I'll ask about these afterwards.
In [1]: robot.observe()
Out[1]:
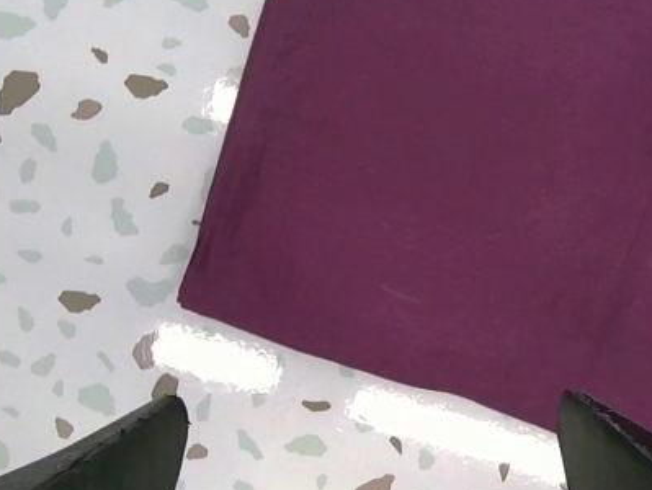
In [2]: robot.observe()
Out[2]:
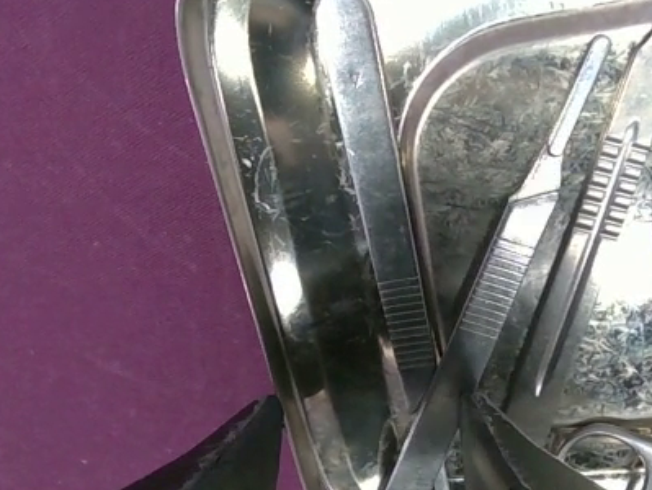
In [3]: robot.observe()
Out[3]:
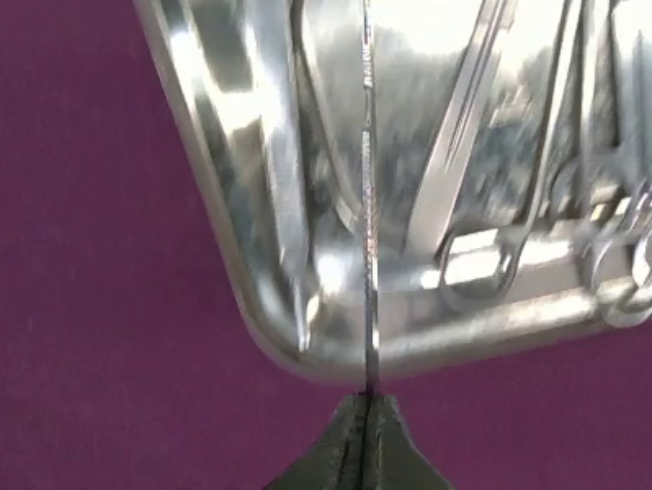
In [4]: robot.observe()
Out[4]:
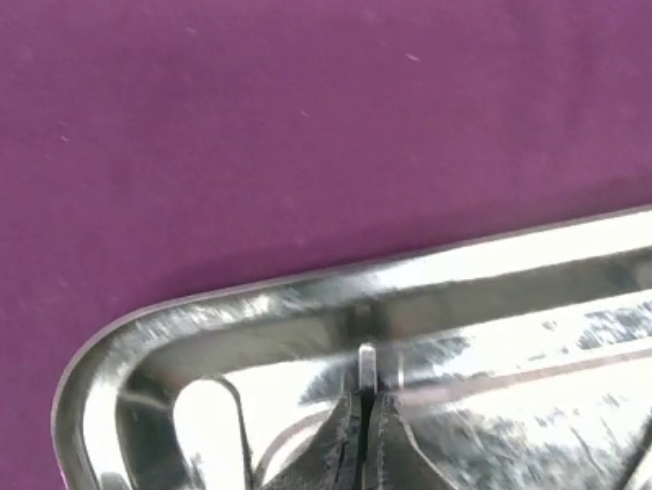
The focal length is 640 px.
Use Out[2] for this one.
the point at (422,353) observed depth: 145mm
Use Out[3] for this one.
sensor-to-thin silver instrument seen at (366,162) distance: 198mm
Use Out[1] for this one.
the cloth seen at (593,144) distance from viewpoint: 293mm
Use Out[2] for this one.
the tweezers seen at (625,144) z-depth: 121mm
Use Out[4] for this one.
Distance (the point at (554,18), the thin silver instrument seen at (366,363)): 88mm
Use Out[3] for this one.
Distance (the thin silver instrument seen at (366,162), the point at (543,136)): 54mm
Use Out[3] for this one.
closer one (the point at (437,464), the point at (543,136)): the point at (543,136)
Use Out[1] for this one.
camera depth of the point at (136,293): 320mm
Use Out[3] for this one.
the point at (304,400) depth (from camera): 221mm
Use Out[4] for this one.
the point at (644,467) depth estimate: 148mm
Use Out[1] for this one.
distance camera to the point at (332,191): 303mm
